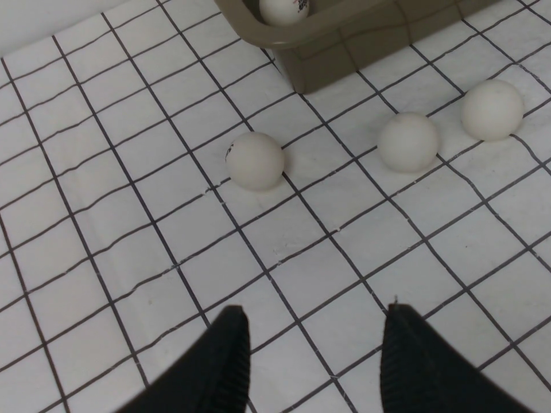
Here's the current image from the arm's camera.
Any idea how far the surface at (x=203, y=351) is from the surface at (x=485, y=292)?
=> The direct distance between the surface at (x=203, y=351) and the surface at (x=485, y=292) works out to 25.5 centimeters.
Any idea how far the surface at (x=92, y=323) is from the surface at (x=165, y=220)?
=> The direct distance between the surface at (x=92, y=323) and the surface at (x=165, y=220) works out to 8.1 centimeters.
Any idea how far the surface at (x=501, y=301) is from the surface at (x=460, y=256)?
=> The direct distance between the surface at (x=501, y=301) and the surface at (x=460, y=256) works out to 3.6 centimeters.
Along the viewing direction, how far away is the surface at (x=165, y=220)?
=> The surface at (x=165, y=220) is at a depth of 36.5 centimeters.
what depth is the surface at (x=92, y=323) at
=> The surface at (x=92, y=323) sits 33.6 centimeters from the camera.
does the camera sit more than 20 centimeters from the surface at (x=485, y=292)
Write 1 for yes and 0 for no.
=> 1
